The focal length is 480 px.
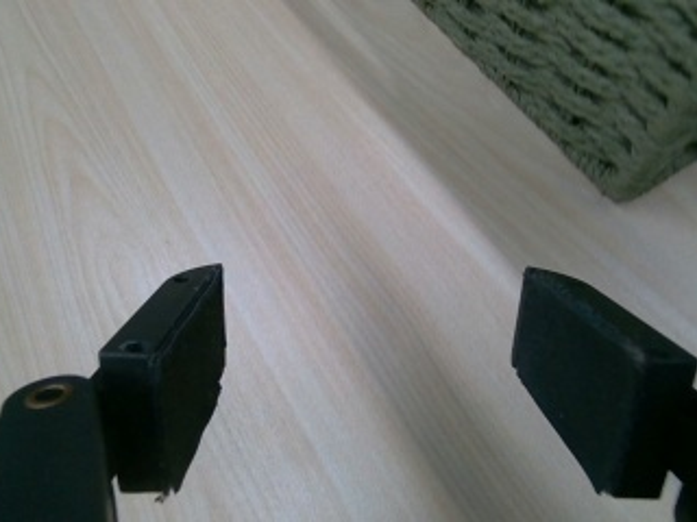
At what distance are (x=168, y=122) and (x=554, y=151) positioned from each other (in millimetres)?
164

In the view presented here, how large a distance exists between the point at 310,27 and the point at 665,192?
159mm

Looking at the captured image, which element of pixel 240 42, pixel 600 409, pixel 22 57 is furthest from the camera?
pixel 22 57

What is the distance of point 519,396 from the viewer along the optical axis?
0.152m

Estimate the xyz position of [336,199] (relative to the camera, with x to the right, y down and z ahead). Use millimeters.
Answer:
(-5, -24, 186)

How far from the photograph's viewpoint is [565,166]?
173mm

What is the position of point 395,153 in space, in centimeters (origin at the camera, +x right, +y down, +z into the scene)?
(1.8, -4.2, 18.7)

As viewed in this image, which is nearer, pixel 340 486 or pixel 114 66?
pixel 340 486

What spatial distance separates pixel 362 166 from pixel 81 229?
12.8 cm

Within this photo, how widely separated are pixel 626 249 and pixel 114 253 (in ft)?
0.642

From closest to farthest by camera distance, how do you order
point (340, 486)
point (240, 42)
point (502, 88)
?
point (340, 486) → point (502, 88) → point (240, 42)

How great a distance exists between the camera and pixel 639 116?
0.133 m

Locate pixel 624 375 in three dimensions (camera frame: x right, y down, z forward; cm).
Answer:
(4.0, 1.7, 7.1)

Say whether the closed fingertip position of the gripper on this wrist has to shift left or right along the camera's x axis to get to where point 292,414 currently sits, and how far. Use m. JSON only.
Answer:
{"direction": "left", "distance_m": 0.022}

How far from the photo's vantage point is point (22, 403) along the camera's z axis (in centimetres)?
6.2

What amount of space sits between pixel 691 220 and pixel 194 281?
15.8 cm

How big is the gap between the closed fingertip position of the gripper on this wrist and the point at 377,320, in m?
0.058

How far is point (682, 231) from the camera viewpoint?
15.9 centimetres

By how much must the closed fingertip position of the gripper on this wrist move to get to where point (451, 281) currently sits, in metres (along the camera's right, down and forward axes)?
(0.033, 0.001, 0.055)

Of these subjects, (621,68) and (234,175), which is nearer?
(621,68)

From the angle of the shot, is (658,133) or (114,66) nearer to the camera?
(658,133)

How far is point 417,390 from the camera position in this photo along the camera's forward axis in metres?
0.158

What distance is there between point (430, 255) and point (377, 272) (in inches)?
0.78

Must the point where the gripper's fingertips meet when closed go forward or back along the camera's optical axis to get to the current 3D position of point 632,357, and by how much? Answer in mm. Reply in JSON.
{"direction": "back", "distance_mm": 44}

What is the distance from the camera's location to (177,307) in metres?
0.080

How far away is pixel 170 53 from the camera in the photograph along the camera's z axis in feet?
0.750

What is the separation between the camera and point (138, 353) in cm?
6.6
